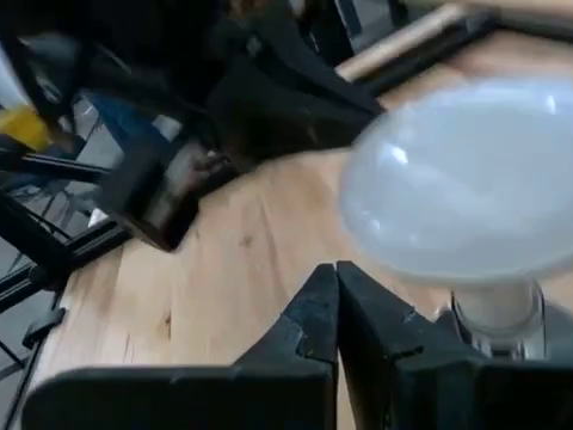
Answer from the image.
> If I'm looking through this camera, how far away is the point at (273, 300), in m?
0.357 metres.
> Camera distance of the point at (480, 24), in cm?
53.1 centimetres.
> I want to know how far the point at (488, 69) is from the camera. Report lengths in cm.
47.3 centimetres.
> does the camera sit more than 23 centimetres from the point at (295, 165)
Yes.
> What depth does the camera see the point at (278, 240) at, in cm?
41.8 centimetres.
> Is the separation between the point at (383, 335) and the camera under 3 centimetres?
No.
